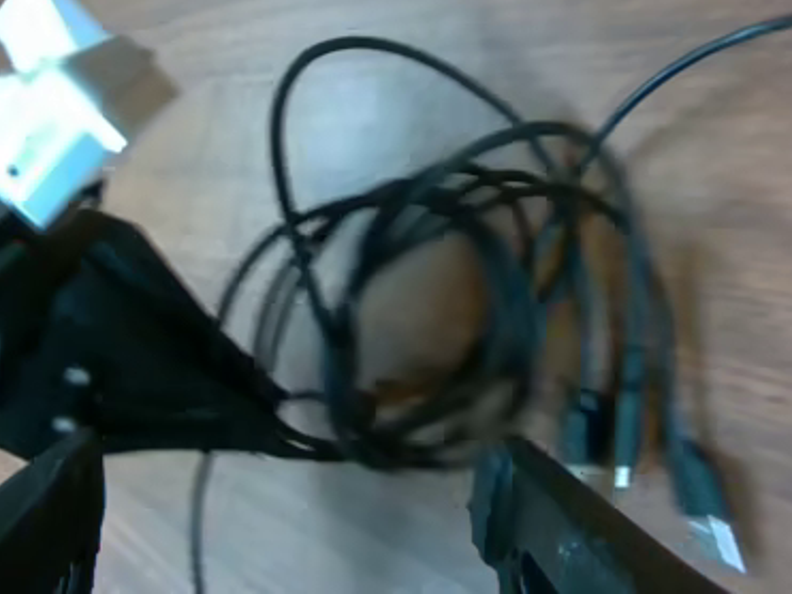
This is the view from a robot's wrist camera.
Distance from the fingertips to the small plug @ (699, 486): 5.9 inches.
